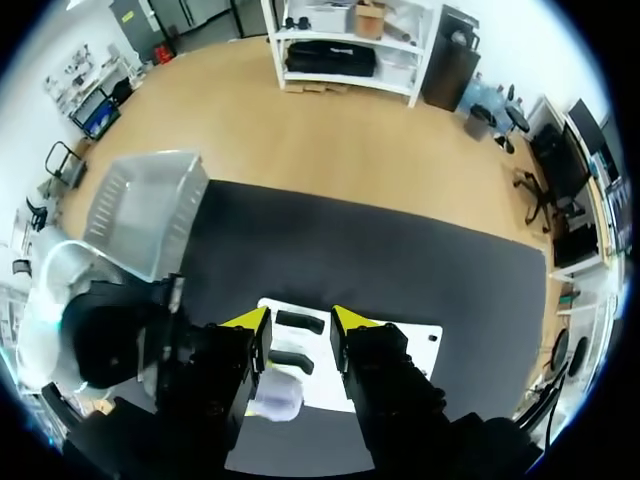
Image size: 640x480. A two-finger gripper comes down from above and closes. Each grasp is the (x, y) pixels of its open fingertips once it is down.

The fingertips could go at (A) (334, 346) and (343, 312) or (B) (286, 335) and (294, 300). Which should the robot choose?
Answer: B

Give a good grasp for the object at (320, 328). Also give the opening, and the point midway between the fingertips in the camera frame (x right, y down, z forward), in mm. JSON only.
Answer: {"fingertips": [[297, 334], [304, 306]], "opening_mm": 42, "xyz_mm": [-10, 124, 284]}

